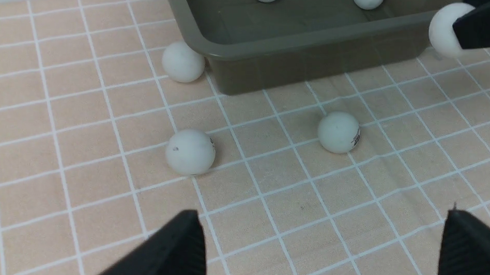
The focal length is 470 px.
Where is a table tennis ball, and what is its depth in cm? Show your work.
Position in the image: (442, 29)
Endpoints: (442, 54), (455, 2)
Apparent size = √((455 - 442)² + (54 - 2)²) = 54 px
Real size ≈ 3.8 cm
Depth = focal length × real size / apparent size = 470 × 3.8 / 54 = 33.1 cm
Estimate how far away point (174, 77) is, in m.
0.452
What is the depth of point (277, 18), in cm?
54.4
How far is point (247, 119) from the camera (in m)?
0.450
